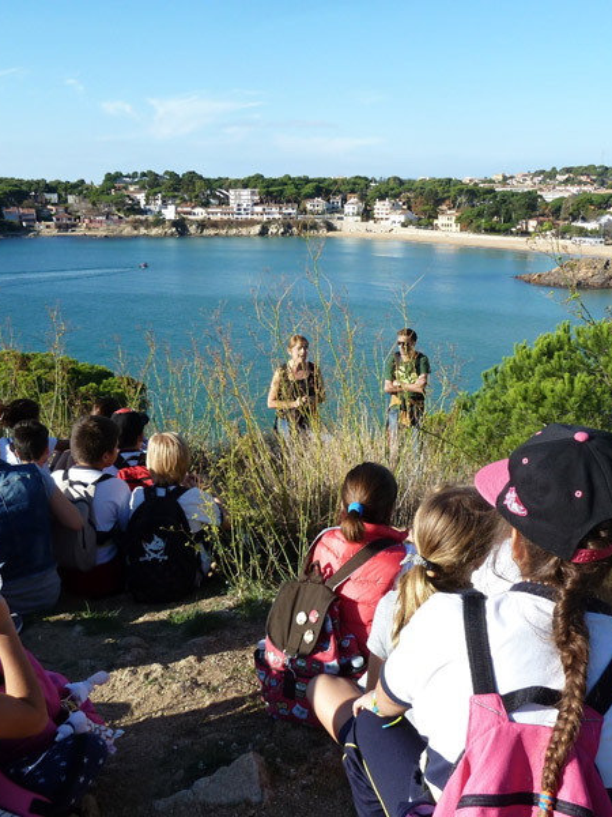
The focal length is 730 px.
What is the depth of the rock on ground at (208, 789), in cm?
199.0
